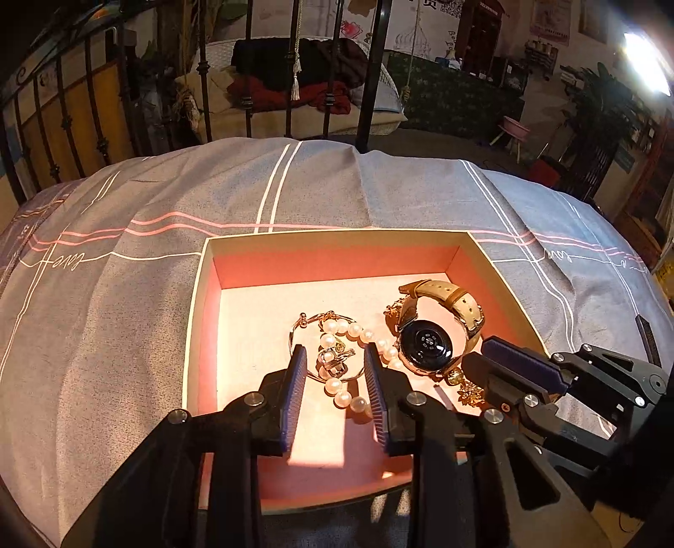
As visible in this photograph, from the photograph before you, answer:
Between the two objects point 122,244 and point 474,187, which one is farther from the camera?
point 474,187

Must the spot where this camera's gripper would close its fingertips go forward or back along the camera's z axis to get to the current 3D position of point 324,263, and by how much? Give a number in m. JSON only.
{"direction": "forward", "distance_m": 0.056}

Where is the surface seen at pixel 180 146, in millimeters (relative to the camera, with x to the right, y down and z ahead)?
(-810, -719, 1029)

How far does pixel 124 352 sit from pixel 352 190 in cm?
26.7

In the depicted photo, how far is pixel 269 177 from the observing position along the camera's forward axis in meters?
0.27

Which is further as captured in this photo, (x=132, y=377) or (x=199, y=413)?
(x=132, y=377)

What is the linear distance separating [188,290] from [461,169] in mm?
422

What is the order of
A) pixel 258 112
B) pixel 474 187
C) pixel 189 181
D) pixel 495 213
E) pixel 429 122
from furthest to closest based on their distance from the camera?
pixel 429 122 → pixel 258 112 → pixel 474 187 → pixel 495 213 → pixel 189 181

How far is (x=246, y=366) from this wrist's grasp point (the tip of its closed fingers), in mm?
60

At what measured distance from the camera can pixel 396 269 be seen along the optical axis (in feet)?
0.68

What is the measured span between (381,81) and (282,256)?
1.59 m

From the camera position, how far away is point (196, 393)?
0.10m

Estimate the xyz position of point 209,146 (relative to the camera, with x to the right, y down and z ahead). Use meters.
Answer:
(-0.185, -0.201, 0.306)

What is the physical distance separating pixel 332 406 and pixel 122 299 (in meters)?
0.18

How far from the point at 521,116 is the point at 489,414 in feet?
11.41

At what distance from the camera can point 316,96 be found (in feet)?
3.28

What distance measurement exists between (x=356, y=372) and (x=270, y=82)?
1307 mm

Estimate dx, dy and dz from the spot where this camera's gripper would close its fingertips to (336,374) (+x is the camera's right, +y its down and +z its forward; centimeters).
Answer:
(0.1, 2.0, 2.1)

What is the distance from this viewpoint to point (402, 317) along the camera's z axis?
0.17 metres

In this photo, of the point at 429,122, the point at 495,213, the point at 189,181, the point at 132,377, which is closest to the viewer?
the point at 132,377

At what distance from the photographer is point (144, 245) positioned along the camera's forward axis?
0.19 metres

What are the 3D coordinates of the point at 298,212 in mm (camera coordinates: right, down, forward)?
(-37, -71, 246)

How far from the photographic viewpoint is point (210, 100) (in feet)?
3.02

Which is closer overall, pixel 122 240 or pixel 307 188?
pixel 122 240

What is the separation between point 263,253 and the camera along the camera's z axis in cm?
16.8

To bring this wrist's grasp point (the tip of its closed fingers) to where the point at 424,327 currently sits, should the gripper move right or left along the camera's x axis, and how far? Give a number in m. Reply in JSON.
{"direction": "right", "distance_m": 0.062}

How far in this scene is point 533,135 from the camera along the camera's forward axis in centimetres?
188.9
